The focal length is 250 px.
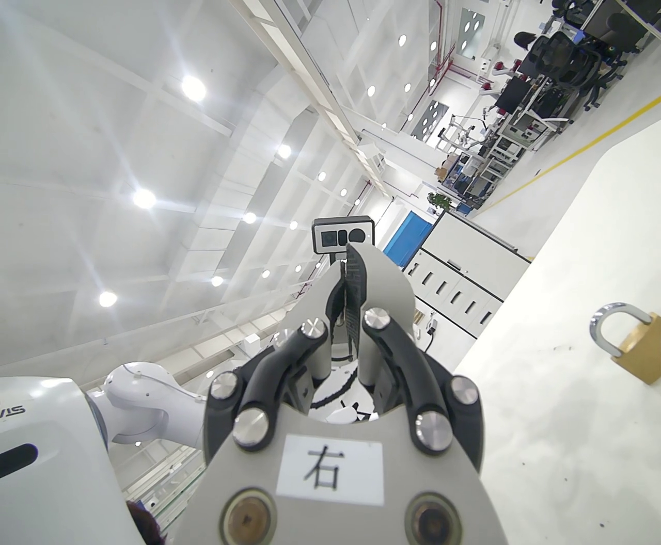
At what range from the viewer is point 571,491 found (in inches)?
6.45

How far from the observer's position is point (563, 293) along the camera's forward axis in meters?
0.32

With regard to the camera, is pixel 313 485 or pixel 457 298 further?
pixel 457 298

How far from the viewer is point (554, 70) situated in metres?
3.12

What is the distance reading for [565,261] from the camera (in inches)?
14.18

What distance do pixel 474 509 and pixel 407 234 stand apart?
2.06 meters

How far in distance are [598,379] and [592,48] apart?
15.587ft

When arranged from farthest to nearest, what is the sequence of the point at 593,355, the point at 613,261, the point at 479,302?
the point at 479,302
the point at 613,261
the point at 593,355

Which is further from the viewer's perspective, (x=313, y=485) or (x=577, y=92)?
(x=577, y=92)

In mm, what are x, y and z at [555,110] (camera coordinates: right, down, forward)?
(3387, -2334, 3689)

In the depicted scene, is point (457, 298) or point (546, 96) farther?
point (546, 96)

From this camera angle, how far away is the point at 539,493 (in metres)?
0.19

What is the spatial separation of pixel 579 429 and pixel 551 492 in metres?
0.06

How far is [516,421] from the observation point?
0.27 meters

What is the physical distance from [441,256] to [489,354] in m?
1.59

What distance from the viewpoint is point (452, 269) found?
186.7 cm

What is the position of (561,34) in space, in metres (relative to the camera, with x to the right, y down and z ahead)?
(2.835, -2.884, 2.852)

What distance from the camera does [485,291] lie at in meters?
1.84

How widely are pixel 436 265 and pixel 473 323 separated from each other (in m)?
0.51

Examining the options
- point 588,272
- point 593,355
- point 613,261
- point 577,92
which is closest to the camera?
point 593,355

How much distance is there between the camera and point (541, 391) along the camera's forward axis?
0.26 metres

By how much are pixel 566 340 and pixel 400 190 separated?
20.933 feet

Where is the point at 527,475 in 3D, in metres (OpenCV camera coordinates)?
(0.173, 0.201, 0.211)
